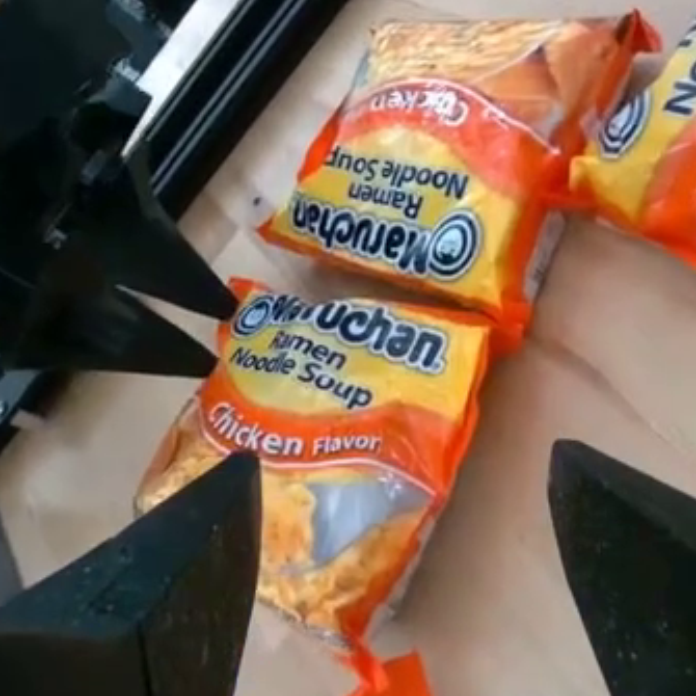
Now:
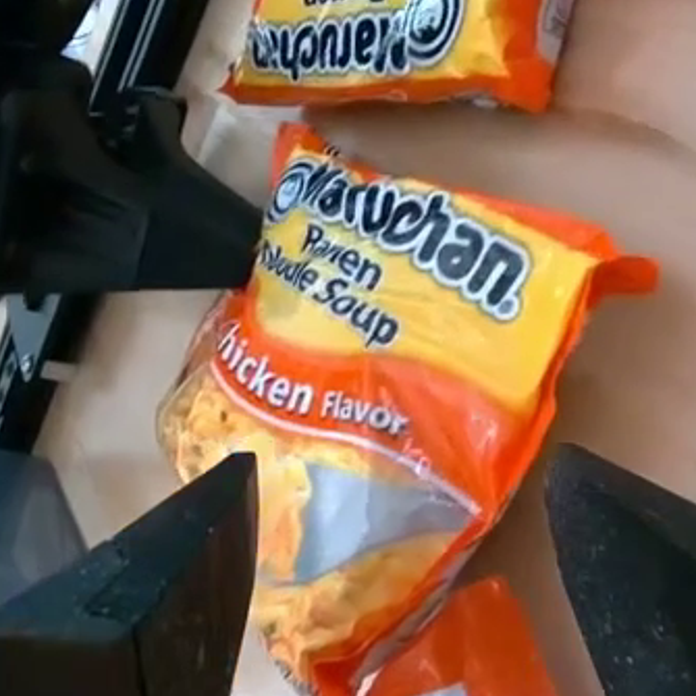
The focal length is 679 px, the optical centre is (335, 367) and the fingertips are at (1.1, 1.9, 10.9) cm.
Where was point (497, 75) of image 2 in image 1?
[494, 305]
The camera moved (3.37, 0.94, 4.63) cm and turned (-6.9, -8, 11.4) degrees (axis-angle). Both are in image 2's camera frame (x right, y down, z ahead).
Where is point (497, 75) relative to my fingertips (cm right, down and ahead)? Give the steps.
In image 1: (494, 305)
Lens distortion: small
With the camera's turn undone = (494, 305) rotated by (6.9, 8, -11.4) degrees = (577, 175)
Disparity in y = 175 - 75 = 100 px
Pixels from centre = 175 - 367 = -192 px
Depth = (focal length * move down - pixels from centre * move ahead) / disparity = (679 * 0.94 - (-192) * 4.63) / 100 = (638.26 - (-888.96)) / 100 = 1527.22 / 100 = 15.3 cm
Right of the camera = (x - centre x) * depth / focal length = (497 - 335) * 15.3 / 679 = 3.7 cm
Down from the camera = (y - centre y) * depth / focal length = (75 - 367) * 15.3 / 679 = -6.6 cm
Offset = (right, down, depth) - fingertips = (3.7, -6.6, 15.3) - (1.1, 1.9, 10.9) = (2.6, -8.5, 4.4) cm
Between the fingers? no
